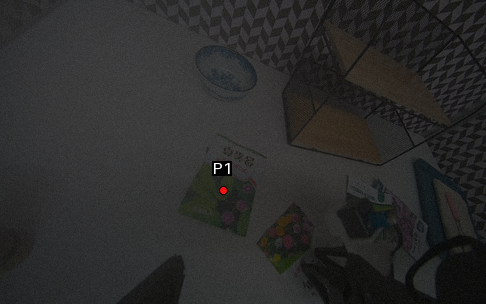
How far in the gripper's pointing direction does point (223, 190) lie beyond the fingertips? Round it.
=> 17 centimetres
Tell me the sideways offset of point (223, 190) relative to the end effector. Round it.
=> Left by 5 centimetres
